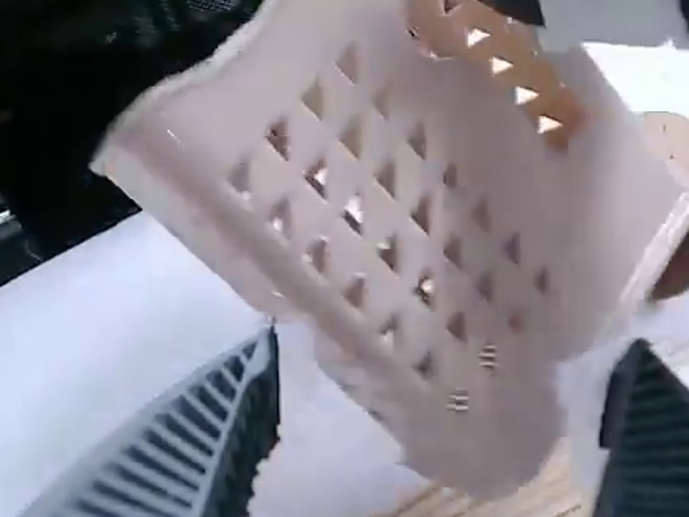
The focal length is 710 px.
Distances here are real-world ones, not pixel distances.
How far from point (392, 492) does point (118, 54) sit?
17.65 inches

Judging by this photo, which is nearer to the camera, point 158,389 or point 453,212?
point 453,212

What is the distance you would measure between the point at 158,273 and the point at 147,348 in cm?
6.0

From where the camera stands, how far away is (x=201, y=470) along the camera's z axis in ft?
0.314

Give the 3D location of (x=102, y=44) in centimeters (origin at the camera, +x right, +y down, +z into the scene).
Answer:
(-20.6, -18.2, 58.6)

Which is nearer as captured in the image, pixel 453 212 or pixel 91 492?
pixel 91 492

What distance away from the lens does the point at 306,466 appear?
0.346 metres

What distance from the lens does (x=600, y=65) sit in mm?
489

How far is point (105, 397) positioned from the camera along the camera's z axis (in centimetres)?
40.4

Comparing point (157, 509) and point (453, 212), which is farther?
point (453, 212)

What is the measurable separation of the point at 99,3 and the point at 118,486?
1.788 feet

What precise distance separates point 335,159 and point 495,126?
53mm

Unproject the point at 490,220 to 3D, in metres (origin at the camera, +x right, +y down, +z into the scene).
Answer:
(0.039, -0.010, 0.189)

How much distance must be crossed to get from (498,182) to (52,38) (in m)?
0.490

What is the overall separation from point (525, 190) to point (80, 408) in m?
0.305

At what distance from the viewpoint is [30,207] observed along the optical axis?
684 millimetres

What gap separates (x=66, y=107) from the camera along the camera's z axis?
620mm

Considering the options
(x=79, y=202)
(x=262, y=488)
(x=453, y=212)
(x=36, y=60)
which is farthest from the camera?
(x=79, y=202)

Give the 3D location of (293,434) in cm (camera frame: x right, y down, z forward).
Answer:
(-2.6, 8.8, 35.9)

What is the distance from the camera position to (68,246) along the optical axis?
0.735m

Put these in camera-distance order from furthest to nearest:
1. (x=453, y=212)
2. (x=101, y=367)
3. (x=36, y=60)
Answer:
(x=36, y=60), (x=101, y=367), (x=453, y=212)

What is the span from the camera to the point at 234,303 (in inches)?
16.87

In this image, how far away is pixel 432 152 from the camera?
18.0cm
